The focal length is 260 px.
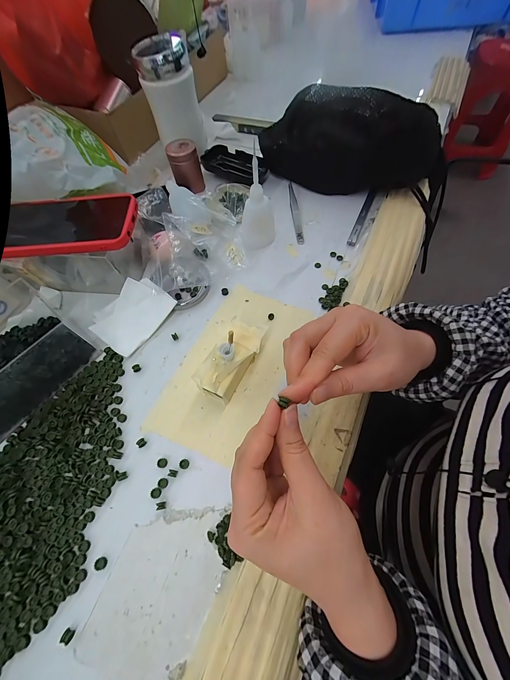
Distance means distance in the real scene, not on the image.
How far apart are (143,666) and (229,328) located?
275 millimetres

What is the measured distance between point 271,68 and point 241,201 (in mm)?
536

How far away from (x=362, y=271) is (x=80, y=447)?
1.230 ft

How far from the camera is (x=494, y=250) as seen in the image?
132.3 cm

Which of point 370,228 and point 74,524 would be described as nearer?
point 74,524

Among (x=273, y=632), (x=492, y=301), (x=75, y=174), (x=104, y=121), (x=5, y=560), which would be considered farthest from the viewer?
(x=104, y=121)

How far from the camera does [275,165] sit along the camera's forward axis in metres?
0.41

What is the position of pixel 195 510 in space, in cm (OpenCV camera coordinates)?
(-5.4, 15.4, 23.9)

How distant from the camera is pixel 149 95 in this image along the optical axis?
38.6cm

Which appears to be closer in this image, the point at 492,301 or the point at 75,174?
the point at 492,301

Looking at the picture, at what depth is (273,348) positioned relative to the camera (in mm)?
303

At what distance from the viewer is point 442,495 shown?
0.20 metres

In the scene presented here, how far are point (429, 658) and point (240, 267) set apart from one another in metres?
0.36

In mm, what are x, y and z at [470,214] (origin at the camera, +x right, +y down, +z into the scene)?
(1085, -634, 1336)

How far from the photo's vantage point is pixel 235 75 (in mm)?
616

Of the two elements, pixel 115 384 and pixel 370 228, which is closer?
pixel 115 384

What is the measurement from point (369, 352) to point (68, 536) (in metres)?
0.30

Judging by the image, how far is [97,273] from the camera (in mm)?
319

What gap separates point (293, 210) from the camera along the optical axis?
0.39 m

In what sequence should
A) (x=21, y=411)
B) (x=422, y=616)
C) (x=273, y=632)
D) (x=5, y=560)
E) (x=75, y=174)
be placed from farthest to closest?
(x=75, y=174) → (x=21, y=411) → (x=5, y=560) → (x=273, y=632) → (x=422, y=616)

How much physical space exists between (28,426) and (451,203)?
177.6 cm

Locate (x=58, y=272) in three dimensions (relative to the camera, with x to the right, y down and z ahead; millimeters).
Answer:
(-242, -83, 326)

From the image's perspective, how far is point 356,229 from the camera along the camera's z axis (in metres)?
0.37
